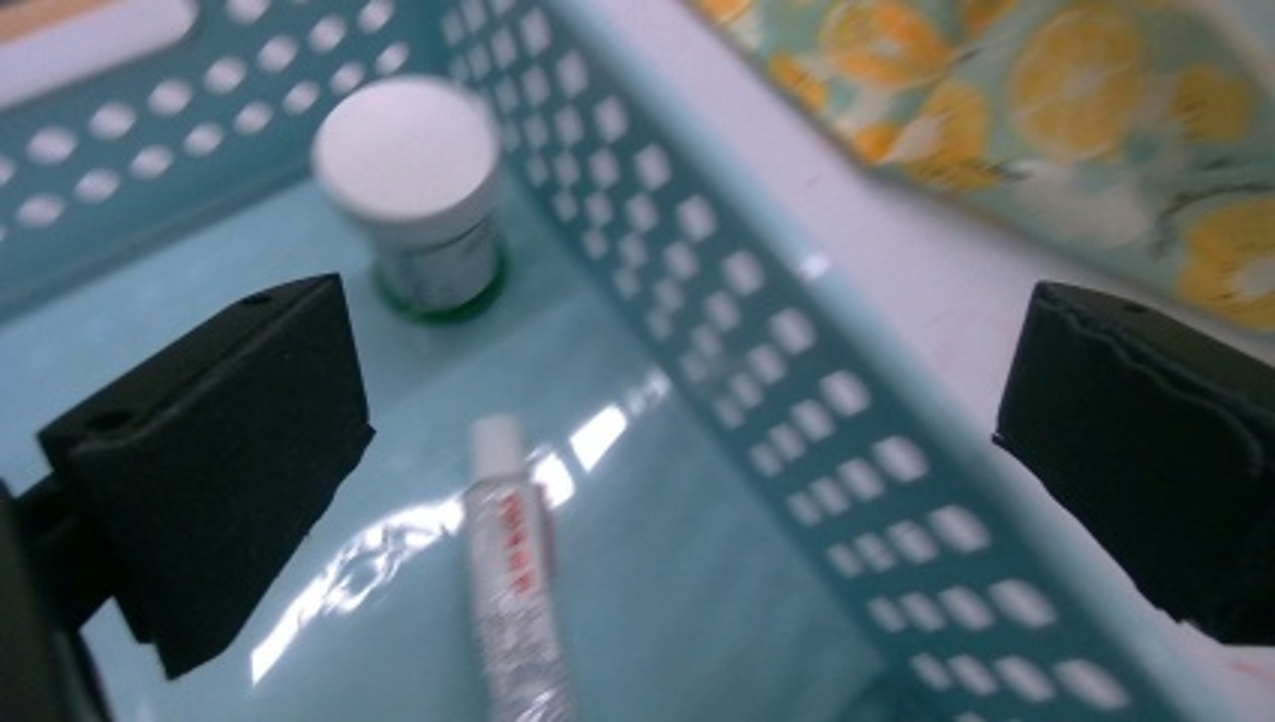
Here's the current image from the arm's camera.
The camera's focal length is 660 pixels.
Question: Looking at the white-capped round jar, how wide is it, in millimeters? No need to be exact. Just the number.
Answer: 36

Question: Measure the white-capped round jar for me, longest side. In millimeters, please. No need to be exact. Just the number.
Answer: 58

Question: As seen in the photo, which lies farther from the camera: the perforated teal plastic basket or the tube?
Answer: tube

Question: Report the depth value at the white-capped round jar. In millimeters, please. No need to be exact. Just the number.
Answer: 146

